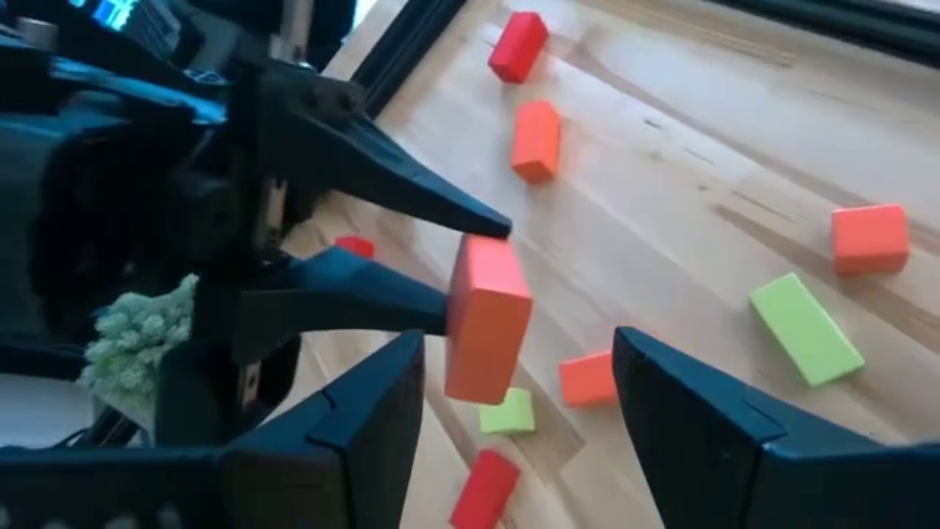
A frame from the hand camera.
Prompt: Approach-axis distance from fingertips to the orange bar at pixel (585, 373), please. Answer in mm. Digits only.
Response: 179

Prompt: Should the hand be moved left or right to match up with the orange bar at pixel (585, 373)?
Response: right

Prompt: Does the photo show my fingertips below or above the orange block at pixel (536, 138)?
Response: below

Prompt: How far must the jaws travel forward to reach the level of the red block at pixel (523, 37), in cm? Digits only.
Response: 41.5

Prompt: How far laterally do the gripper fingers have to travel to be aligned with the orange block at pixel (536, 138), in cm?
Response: right by 3.7

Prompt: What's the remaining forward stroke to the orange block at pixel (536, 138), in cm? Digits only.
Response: 32.5

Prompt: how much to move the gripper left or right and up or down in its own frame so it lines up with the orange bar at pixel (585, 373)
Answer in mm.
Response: right by 59 and down by 124

